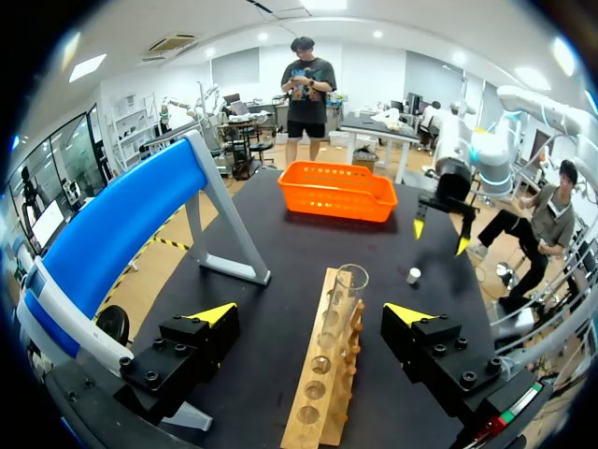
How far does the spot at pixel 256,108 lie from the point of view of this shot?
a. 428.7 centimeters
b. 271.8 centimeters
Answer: a. 428.7 centimeters
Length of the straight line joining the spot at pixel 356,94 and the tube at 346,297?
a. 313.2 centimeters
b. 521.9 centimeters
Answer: b. 521.9 centimeters
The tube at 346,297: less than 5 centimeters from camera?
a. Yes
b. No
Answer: b. No
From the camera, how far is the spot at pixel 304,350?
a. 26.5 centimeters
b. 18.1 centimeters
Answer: a. 26.5 centimeters
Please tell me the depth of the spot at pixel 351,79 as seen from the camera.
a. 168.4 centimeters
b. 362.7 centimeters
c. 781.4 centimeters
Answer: b. 362.7 centimeters
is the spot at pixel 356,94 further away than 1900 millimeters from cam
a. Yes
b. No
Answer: a. Yes
